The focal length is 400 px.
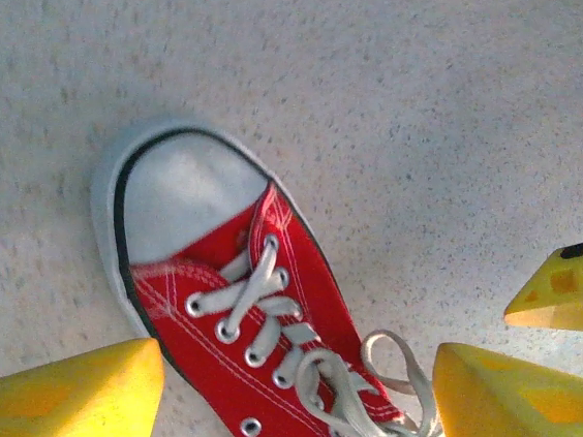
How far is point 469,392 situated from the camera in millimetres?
74

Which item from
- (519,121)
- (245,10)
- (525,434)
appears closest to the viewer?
(525,434)

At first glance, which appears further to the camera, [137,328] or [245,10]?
[245,10]

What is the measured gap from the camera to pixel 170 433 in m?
0.186

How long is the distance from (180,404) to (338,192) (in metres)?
0.142

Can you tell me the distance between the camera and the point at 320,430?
162 mm

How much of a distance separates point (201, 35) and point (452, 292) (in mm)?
231

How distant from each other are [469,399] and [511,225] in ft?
0.944

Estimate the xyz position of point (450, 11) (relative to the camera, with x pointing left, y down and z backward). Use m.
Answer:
(-0.124, -0.162, -0.312)

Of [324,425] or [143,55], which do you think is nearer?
[324,425]

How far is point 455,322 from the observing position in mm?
281

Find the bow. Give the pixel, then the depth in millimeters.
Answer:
[349, 402], 149 millimeters

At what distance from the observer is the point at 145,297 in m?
0.152

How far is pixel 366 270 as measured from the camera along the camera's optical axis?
0.248 metres

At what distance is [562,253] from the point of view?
0.177m

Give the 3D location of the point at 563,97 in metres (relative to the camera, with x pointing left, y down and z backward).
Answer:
(-0.260, -0.116, -0.380)

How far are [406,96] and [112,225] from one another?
0.703 feet

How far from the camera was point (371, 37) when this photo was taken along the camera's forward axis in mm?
269
